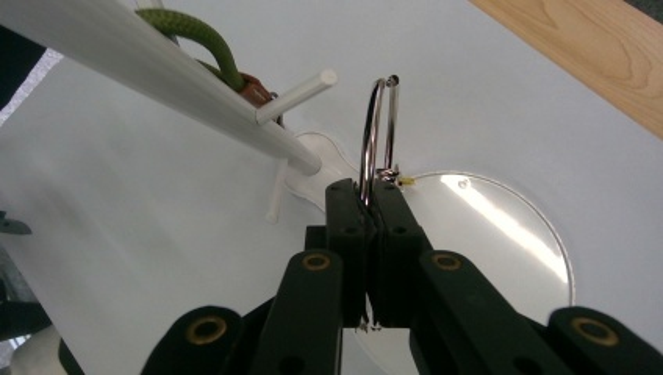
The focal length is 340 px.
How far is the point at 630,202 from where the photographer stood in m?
0.24

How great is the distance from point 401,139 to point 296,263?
9.11 inches

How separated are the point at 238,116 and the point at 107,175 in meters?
0.28

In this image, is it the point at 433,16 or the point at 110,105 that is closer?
the point at 433,16

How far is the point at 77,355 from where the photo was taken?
342 millimetres

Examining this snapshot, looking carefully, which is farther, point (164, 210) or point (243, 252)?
point (164, 210)

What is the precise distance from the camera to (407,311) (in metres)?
0.08

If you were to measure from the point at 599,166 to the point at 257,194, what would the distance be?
10.81 inches

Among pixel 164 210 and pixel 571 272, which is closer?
pixel 571 272

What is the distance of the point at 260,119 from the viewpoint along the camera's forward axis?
6.44 inches

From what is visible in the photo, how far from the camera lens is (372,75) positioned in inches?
11.70

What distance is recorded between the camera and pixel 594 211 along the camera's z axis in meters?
0.25

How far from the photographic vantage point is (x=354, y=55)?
30.3 centimetres

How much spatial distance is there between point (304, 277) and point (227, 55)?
0.344 feet

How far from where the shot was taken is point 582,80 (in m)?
0.28

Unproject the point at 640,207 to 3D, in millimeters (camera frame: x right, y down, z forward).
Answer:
(222, 14, 242)

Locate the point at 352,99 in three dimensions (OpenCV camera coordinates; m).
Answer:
(0.019, -0.077, 0.299)
